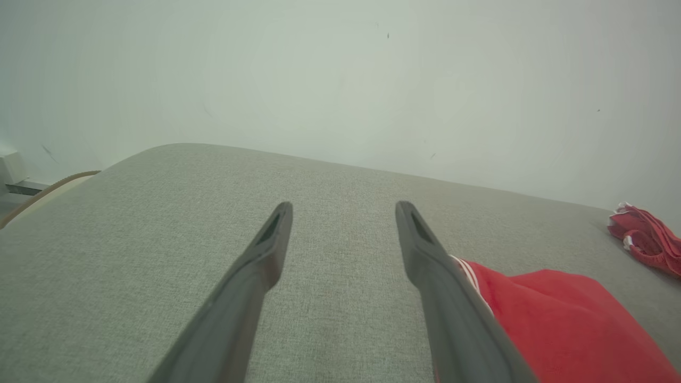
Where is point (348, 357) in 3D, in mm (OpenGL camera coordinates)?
(5, -123, -184)

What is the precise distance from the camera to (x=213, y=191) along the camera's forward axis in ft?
1.07

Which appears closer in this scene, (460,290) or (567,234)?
(460,290)

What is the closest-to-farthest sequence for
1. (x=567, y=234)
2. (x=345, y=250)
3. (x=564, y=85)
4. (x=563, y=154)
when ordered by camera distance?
(x=345, y=250) → (x=567, y=234) → (x=564, y=85) → (x=563, y=154)

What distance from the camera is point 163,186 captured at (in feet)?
1.07

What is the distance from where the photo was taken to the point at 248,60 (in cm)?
57.2

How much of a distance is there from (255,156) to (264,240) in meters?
0.39

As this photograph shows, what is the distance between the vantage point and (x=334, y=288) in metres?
0.23

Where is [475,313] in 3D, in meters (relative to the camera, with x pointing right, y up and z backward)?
(0.032, -0.030, -0.061)

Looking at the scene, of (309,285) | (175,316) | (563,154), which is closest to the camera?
(175,316)

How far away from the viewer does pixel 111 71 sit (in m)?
0.57

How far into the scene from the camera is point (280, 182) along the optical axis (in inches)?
14.64

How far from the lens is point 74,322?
0.17 meters

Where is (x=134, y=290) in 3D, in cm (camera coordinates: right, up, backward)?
(-16.1, -8.3, -19.7)

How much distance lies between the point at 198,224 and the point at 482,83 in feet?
2.10

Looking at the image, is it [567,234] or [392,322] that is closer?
[392,322]

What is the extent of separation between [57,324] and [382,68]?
2.027ft

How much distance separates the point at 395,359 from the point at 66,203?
1.241 ft

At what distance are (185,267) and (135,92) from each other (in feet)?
1.93

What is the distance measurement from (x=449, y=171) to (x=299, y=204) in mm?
507

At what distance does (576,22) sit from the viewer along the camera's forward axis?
1.778ft

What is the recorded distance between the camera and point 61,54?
0.55 meters
